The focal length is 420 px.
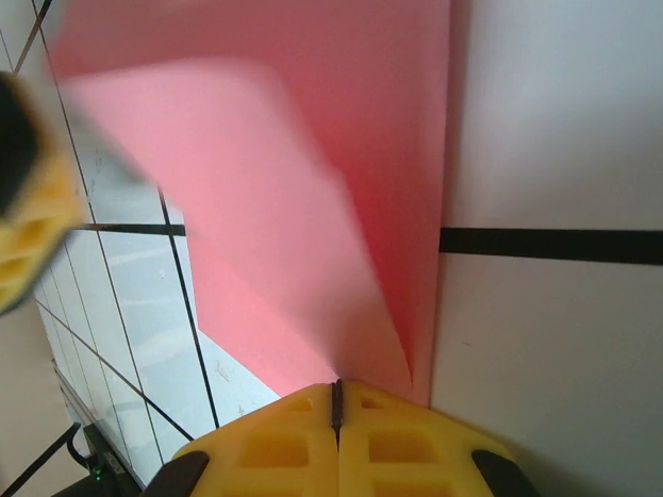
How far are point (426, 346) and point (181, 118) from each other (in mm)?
90

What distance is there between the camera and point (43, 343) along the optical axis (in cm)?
57.5

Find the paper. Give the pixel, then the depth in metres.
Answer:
(288, 204), 0.090 metres

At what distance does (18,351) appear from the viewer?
558mm

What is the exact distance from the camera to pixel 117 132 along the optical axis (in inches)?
6.19

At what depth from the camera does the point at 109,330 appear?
0.261m

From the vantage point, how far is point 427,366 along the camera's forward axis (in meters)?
0.074

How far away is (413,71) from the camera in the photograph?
61 millimetres

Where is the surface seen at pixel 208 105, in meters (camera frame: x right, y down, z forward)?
(-0.031, -0.035, 0.104)

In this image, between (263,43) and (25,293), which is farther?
(25,293)

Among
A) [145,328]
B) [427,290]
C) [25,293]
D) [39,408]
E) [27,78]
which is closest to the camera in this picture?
[427,290]

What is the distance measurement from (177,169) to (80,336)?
297mm

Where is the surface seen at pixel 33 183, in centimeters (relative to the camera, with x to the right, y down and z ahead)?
(-5.4, -1.2, 7.6)

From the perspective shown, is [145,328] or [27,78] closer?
[145,328]

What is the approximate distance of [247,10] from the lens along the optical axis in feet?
0.274

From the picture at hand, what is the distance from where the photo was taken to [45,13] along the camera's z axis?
0.612 ft

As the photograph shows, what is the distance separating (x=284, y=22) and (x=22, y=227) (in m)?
0.066

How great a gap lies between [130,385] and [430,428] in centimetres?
24.4
